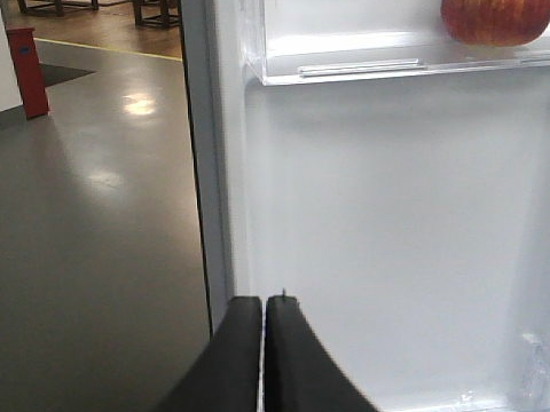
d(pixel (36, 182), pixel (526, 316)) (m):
2.696
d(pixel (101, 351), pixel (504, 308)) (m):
1.402
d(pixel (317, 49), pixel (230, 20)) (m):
0.066
